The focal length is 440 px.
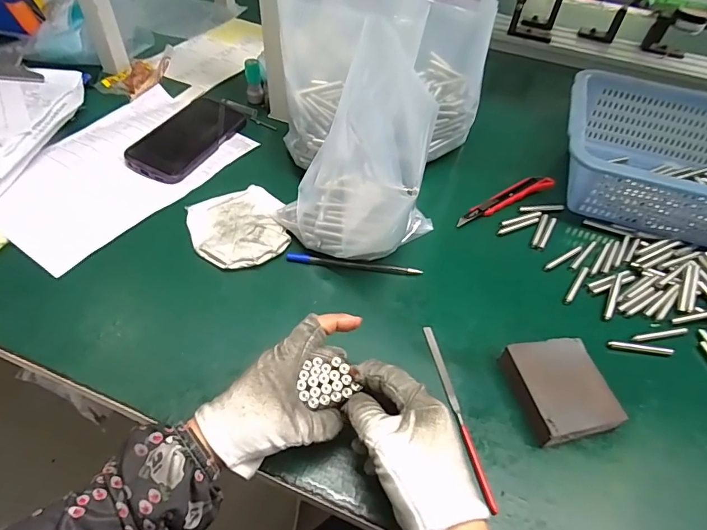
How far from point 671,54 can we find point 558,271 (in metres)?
0.656

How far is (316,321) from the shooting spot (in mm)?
330

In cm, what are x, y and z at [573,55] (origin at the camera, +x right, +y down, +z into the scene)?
(43.4, -41.4, 86.6)

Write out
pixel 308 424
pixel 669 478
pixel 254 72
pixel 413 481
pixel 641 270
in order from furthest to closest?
pixel 254 72 > pixel 641 270 > pixel 669 478 > pixel 308 424 > pixel 413 481

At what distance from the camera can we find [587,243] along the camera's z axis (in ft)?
1.672

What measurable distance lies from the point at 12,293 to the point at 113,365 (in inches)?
5.46

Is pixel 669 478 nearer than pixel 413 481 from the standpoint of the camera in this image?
No

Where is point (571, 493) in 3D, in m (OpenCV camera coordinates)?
(0.165, 0.173, 0.333)

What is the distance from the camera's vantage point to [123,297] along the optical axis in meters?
0.416

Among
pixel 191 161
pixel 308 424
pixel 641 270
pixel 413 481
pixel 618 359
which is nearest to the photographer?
pixel 413 481

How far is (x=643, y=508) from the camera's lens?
328 millimetres

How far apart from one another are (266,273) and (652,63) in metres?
0.851

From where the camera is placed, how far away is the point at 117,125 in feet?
2.022

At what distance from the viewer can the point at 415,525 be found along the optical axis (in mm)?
247

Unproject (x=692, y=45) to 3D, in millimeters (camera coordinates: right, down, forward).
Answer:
(787, -511, 1021)

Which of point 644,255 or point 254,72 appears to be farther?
point 254,72

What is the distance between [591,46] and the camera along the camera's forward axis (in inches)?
34.22

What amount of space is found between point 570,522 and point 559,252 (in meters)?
0.279

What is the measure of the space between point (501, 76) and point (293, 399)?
90.4 centimetres

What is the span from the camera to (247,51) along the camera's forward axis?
0.801 m

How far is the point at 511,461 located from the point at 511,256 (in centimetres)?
22.9

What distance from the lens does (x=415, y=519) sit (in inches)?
9.72

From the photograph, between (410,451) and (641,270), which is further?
(641,270)
